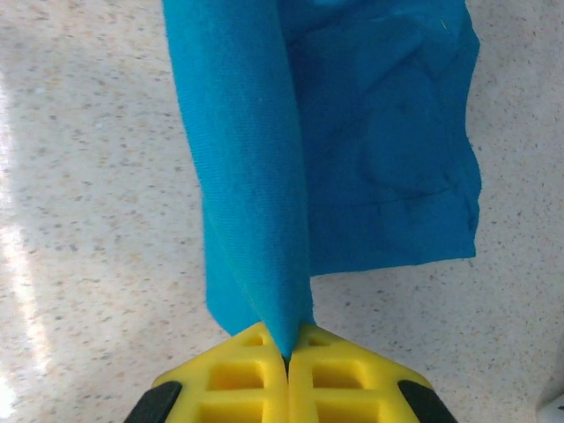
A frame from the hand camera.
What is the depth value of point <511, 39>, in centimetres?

approximately 32.9 cm

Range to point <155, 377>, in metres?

approximately 0.247 m

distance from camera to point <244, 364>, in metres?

approximately 0.071 m

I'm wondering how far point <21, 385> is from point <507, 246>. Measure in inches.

approximately 16.2 in

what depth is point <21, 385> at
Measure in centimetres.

approximately 22.6 cm

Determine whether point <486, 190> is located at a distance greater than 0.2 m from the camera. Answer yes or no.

yes

